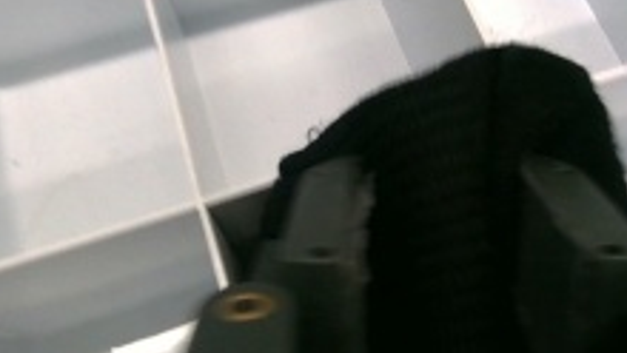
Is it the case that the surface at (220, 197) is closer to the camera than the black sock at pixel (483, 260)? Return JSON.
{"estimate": false}
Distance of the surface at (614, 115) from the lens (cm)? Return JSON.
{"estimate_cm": 13.5}
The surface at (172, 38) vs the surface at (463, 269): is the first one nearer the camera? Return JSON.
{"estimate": false}
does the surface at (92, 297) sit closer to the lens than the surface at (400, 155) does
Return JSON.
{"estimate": false}
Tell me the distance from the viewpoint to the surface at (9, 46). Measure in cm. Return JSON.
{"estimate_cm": 17.4}
